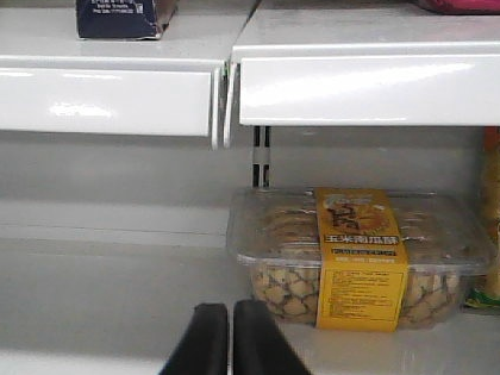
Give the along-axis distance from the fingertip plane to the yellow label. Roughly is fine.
Still 36 centimetres.
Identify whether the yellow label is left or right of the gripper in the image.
Right, judging by the image.
